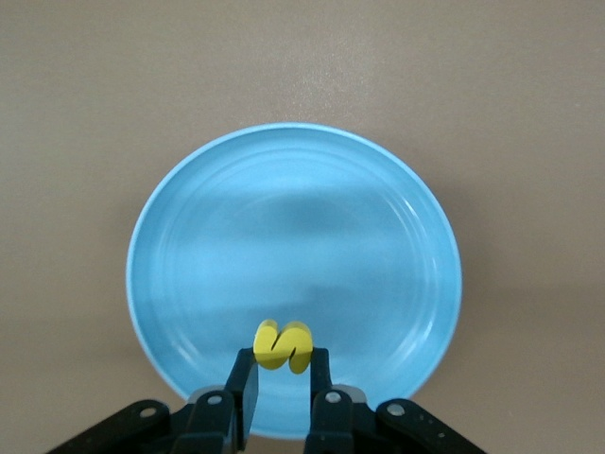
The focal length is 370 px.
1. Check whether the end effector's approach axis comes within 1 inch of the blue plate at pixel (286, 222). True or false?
False
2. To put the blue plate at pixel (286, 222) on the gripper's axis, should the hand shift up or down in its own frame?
Up
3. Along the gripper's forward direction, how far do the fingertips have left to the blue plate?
2.6 inches
